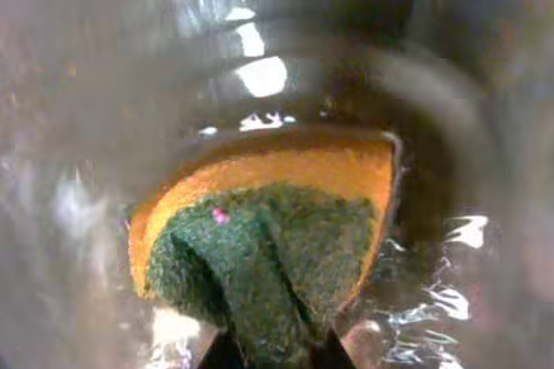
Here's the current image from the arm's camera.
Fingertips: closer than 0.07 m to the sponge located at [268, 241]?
yes

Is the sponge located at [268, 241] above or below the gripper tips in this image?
above

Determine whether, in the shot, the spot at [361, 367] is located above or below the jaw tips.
below

